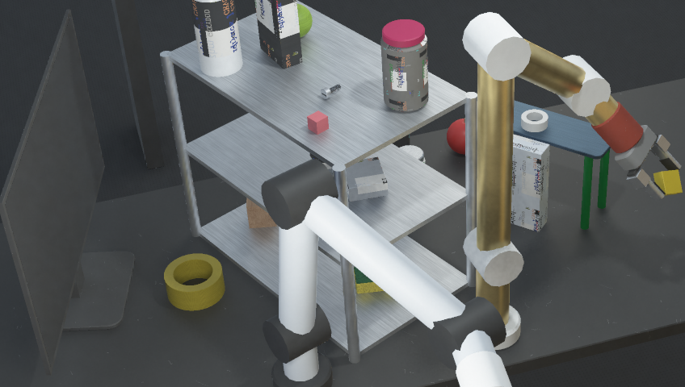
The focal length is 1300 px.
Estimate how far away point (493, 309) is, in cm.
194.8
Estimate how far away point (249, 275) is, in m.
2.536
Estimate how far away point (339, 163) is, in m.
2.085
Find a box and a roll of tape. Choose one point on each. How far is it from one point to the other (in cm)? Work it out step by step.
Box: at (366, 180), depth ~ 234.2 cm
Roll of tape: at (195, 293), depth ~ 244.0 cm
Gap in the image plane ~ 38.1 cm
Depth gap = 244.0 - 234.2 = 9.8 cm
Distance = sqrt(gap in the image plane**2 + depth gap**2) = sqrt(38.1**2 + 9.8**2) = 39.3 cm
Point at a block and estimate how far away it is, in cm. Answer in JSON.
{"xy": [317, 122], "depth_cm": 214.1}
